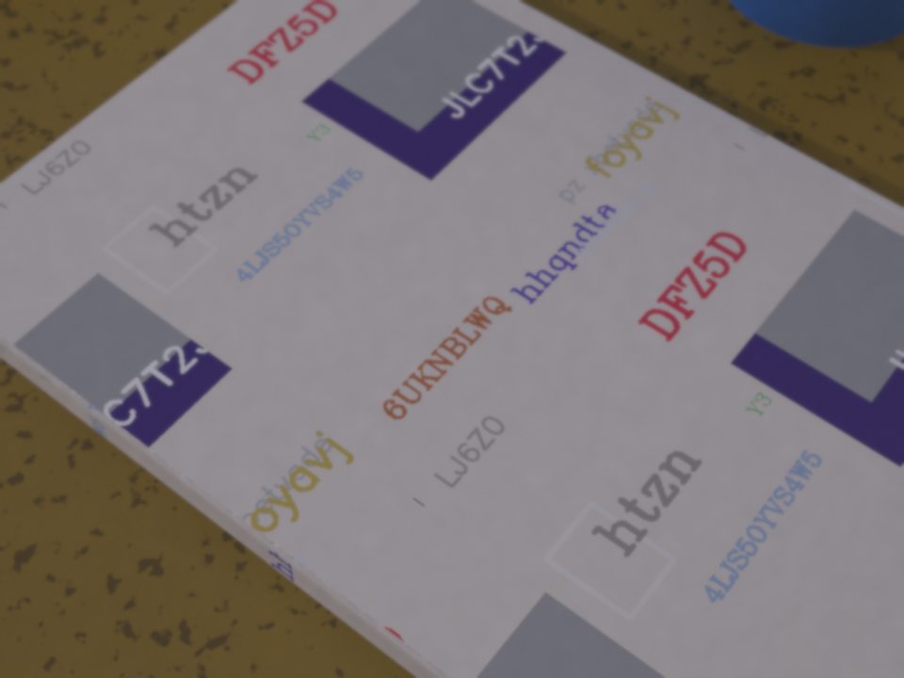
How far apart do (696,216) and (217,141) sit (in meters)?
0.114

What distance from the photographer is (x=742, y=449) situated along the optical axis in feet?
0.928

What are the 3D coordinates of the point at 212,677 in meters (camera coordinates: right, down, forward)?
(-0.046, 0.065, 0.263)

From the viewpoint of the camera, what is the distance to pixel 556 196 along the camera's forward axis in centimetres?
32.0

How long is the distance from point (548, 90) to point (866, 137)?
0.081 meters

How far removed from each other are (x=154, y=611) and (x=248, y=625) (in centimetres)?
1.9

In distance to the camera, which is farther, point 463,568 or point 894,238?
point 894,238

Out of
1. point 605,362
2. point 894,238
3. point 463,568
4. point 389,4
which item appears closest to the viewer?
point 463,568

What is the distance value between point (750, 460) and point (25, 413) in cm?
15.3

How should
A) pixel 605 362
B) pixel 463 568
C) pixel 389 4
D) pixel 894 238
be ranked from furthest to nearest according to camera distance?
pixel 389 4 → pixel 894 238 → pixel 605 362 → pixel 463 568

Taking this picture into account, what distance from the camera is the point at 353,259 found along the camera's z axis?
0.309m

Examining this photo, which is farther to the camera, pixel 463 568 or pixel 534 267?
pixel 534 267

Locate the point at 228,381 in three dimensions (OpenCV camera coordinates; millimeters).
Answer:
(-47, 9, 290)

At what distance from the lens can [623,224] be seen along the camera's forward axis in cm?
31.6

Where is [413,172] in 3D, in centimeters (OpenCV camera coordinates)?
(-0.9, -3.9, 32.4)

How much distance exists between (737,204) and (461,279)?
68 mm

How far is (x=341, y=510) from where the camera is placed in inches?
10.75

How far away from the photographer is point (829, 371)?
0.965 ft

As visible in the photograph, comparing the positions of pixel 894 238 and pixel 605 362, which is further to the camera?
pixel 894 238

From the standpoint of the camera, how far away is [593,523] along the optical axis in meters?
0.273

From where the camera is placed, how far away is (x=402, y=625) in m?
0.260

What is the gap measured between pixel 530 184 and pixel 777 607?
114mm

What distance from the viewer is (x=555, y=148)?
1.079 ft
